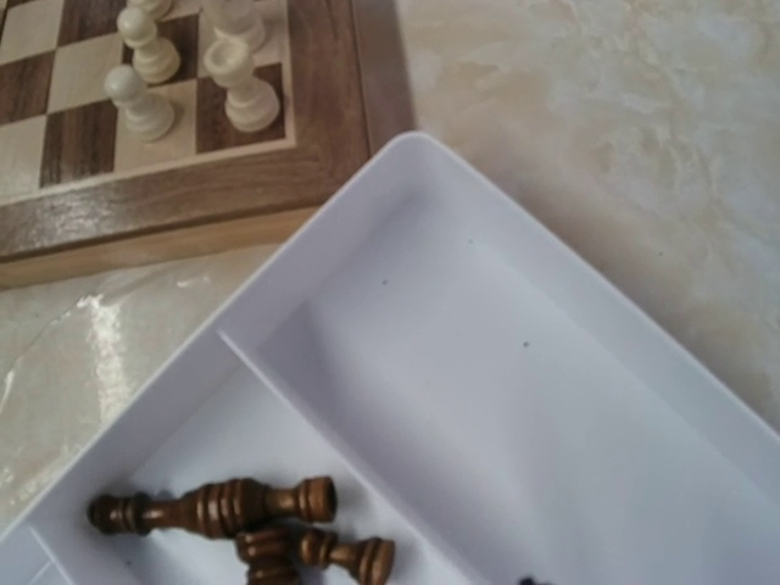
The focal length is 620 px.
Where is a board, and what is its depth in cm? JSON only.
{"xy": [95, 200], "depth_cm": 19.2}
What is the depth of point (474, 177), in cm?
17.4
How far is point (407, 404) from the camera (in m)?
0.188
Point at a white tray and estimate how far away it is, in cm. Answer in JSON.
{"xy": [427, 354], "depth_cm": 19.1}
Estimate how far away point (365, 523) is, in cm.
17.8
